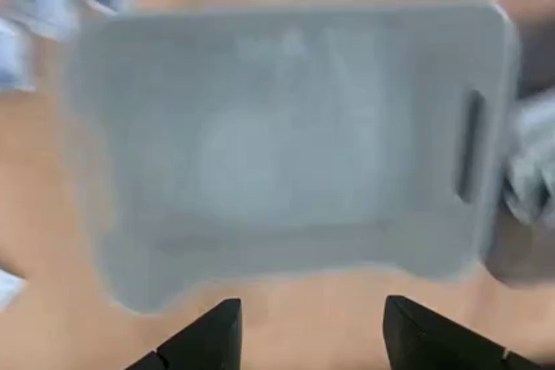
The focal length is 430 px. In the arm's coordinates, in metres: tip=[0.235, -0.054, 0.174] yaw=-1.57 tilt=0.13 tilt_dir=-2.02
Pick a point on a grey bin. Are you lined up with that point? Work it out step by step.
Grey bin: at (287, 134)
Spot straight below the gripper: (254, 158)
Error right in the picture ≈ 0.020 m
Error up in the picture ≈ 0.015 m
Picture right, in the arm's axes = (cos(yaw), sin(yaw)) = (cos(-1.57), sin(-1.57)) = (0.001, -1.000)
Picture up, in the arm's axes = (-sin(yaw), cos(yaw)) = (1.000, 0.001)
Move = error right · picture right + error up · picture up = 0.020 · (0.001, -1.000) + 0.015 · (1.000, 0.001) = (0.015, -0.020) m
Goal = tip + move = (0.235, -0.054) + (0.015, -0.020) = (0.250, -0.074) m
Length of the move = √(0.015² + (-0.020)²) = 0.025 m
Lined up (within 0.02 m)? 0.025 ≥ 0.02, so no
